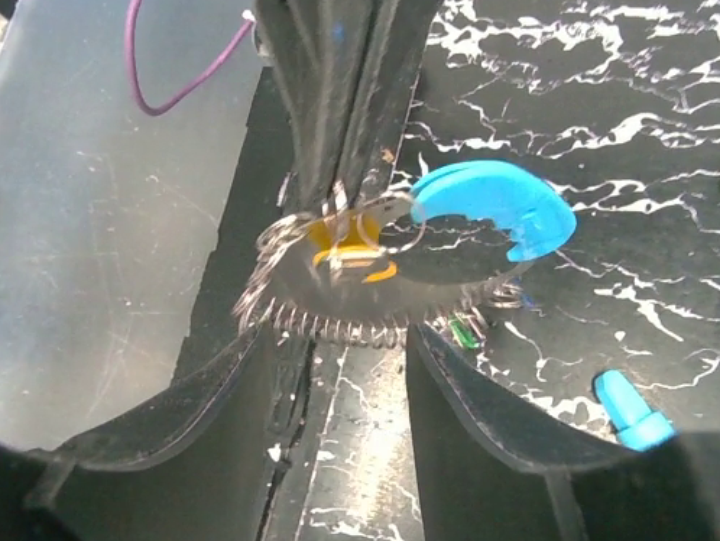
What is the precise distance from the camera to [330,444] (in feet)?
1.48

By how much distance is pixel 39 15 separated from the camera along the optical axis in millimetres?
666

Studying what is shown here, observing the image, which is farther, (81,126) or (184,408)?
(81,126)

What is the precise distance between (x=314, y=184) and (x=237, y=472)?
94 mm

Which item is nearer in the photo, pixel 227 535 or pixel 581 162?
pixel 227 535

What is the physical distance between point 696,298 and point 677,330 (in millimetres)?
26

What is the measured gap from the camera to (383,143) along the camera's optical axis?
17.0cm

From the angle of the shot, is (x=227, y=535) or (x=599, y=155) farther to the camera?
(x=599, y=155)

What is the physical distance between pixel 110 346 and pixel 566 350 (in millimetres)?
403

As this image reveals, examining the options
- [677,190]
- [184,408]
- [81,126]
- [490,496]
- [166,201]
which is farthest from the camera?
[81,126]

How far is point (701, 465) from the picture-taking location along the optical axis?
33 mm

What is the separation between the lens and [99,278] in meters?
0.55

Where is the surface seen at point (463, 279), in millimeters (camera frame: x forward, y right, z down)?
(447, 81, 7)

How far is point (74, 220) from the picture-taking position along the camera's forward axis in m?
0.58

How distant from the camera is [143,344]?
52.0cm

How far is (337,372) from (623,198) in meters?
0.26

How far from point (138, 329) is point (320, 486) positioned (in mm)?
225

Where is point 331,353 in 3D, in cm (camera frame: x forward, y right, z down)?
(47.0, -2.3, 6.8)

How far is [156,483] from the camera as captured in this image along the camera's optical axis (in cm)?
5.7

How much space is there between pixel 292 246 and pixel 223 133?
0.40 m

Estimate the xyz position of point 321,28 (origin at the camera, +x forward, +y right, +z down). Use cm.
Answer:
(15.3, -1.0, -6.6)

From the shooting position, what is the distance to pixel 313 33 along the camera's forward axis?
0.17m

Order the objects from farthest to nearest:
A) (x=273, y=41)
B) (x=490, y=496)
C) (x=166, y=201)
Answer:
(x=166, y=201), (x=273, y=41), (x=490, y=496)
